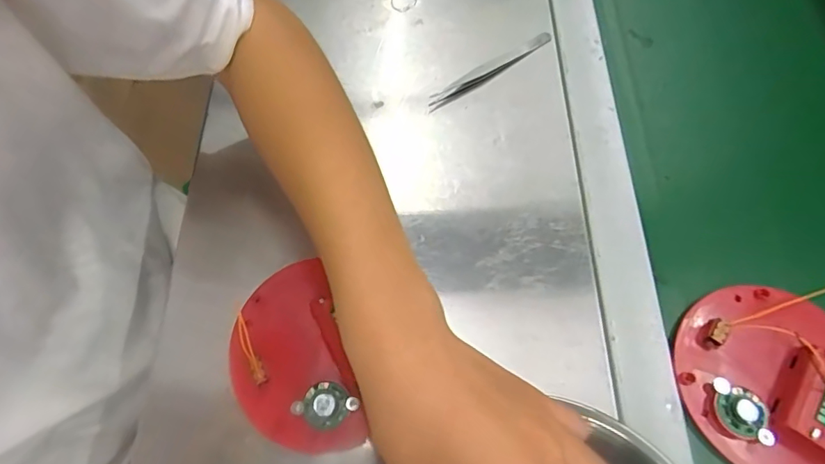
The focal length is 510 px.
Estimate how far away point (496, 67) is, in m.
0.440
